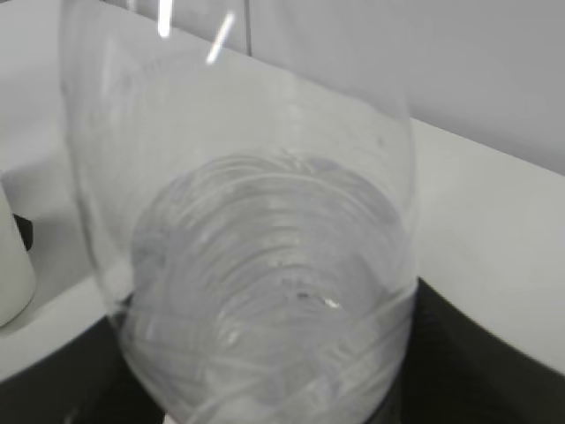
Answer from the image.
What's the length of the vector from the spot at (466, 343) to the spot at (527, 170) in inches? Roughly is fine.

Approx. 11in.

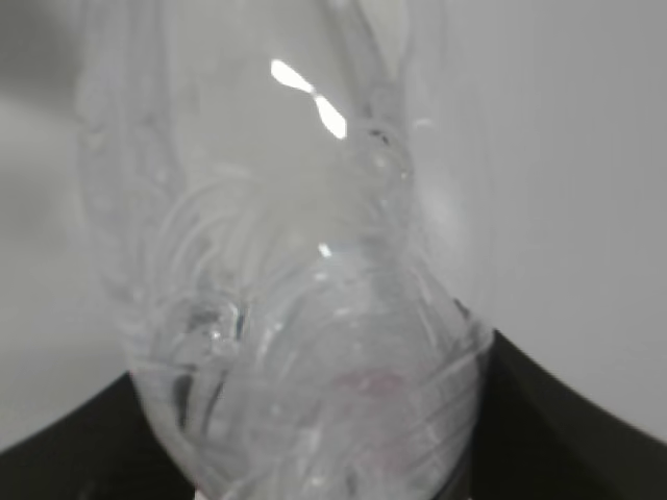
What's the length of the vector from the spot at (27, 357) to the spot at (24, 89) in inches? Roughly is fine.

Approx. 4in.

